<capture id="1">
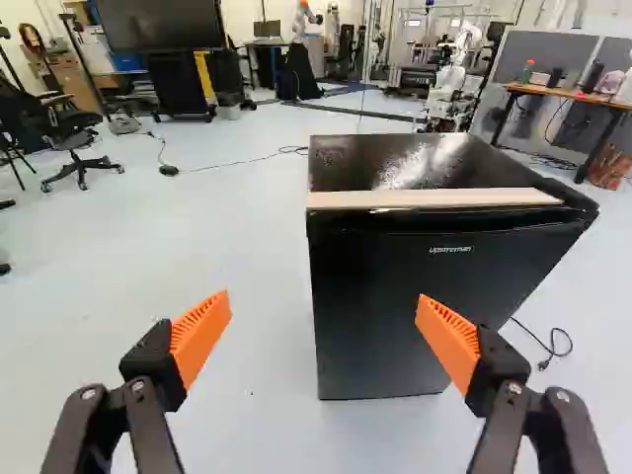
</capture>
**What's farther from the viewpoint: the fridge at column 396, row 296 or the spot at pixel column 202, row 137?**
Comparing the spot at pixel column 202, row 137 and the fridge at column 396, row 296, the more distant object is the spot at pixel column 202, row 137.

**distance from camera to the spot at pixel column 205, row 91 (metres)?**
The spot at pixel column 205, row 91 is at a depth of 3.87 m.

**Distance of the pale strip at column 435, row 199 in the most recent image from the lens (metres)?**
The pale strip at column 435, row 199 in the most recent image is at a depth of 0.39 m.

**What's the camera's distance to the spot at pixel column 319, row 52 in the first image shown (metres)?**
The spot at pixel column 319, row 52 in the first image shown has a depth from the camera of 5.79 m.

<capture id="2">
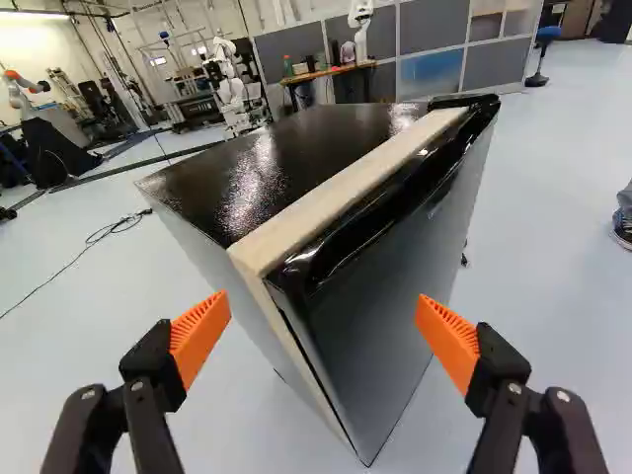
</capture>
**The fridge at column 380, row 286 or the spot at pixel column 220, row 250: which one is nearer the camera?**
For the fridge at column 380, row 286 versus the spot at pixel column 220, row 250, closer to the camera is the spot at pixel column 220, row 250.

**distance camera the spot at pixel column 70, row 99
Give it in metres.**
The photo places the spot at pixel column 70, row 99 at a depth of 4.72 m.

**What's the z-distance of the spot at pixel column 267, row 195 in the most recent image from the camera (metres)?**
As far as I can tell, the spot at pixel column 267, row 195 in the most recent image is 0.27 m from the camera.

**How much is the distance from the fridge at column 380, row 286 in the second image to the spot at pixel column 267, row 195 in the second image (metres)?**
In the real scene, the fridge at column 380, row 286 in the second image and the spot at pixel column 267, row 195 in the second image are separated by 0.16 m, point to point.

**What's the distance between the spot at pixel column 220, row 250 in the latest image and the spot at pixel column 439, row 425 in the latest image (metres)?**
Between the spot at pixel column 220, row 250 in the latest image and the spot at pixel column 439, row 425 in the latest image, the distance is 0.78 m.

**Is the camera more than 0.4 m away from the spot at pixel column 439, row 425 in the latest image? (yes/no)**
Yes

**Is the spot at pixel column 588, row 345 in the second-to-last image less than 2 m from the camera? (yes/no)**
Yes

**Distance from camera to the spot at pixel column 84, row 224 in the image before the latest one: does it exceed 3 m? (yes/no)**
No

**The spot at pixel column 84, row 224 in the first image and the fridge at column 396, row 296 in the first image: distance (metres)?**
The real-world distance between the spot at pixel column 84, row 224 in the first image and the fridge at column 396, row 296 in the first image is approximately 2.16 m.

